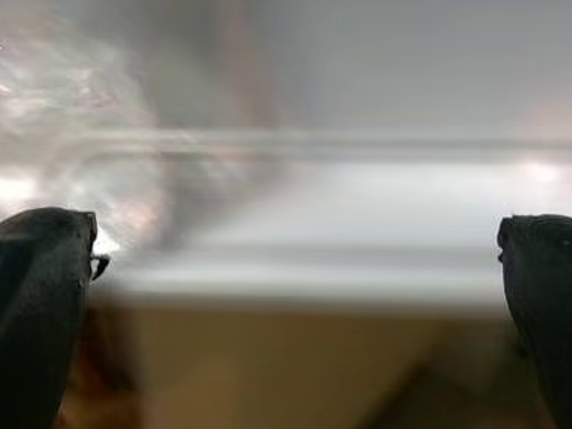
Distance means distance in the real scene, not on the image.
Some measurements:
spatial distance the spot at (x=357, y=384) to the spot at (x=453, y=422) - 197 mm.
farther object (the spot at (x=448, y=345) | the spot at (x=277, y=180)) - The spot at (x=448, y=345).
depth at the spot at (x=453, y=422) - 941 mm.
distance from camera to the spot at (x=33, y=372) - 73 mm.
the spot at (x=434, y=398)/the spot at (x=55, y=342) closer to camera - The spot at (x=55, y=342).
depth of the spot at (x=357, y=384) - 849 mm.
